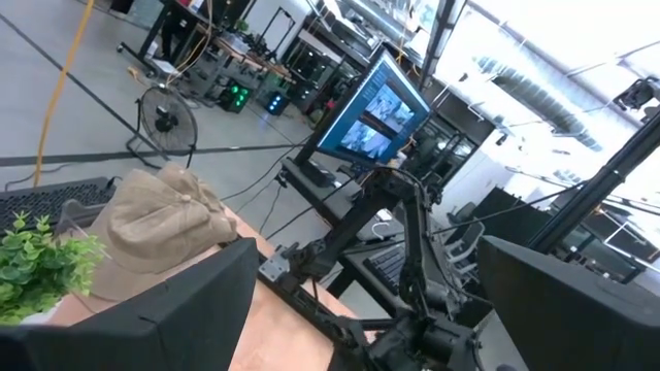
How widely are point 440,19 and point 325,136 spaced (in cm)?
259.8

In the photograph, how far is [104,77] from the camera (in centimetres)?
338.5

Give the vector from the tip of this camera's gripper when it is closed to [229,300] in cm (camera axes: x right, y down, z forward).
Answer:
(-3.7, 1.0, -2.4)

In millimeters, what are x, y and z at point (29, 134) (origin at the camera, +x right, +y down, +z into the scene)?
(-1908, -344, 2080)

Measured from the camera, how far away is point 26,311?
34.8cm

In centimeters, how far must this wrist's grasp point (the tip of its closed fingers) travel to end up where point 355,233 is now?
67.6

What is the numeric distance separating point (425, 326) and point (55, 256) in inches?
19.66

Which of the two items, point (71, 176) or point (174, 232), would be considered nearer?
point (174, 232)

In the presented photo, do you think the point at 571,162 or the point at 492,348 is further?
the point at 571,162

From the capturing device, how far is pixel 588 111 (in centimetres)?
385.9

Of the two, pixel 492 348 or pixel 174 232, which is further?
pixel 492 348

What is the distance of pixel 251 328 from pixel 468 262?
4.379 metres

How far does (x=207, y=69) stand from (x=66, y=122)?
2.659m

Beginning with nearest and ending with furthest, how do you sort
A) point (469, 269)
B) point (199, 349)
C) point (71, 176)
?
point (199, 349)
point (71, 176)
point (469, 269)

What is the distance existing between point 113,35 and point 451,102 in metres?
5.000

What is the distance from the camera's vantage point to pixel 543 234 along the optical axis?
27.09 inches

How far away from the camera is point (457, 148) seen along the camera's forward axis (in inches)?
203.19

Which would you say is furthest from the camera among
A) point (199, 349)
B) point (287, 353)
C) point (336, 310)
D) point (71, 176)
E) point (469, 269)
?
point (469, 269)

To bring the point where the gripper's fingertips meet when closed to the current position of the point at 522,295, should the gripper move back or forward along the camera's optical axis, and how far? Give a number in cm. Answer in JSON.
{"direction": "back", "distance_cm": 2.5}

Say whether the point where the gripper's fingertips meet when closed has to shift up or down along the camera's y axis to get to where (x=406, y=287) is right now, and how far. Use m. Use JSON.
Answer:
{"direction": "down", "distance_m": 0.143}

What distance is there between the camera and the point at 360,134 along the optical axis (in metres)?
1.371

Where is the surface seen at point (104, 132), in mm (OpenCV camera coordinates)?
(-1856, -461, 2695)

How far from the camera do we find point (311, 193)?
48.27 inches

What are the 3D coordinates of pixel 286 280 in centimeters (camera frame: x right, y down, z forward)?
(-11.6, 23.0, 83.5)

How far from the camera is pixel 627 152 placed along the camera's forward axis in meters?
0.638

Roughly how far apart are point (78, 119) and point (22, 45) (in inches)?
41.16

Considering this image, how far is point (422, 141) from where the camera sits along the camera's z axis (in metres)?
5.217
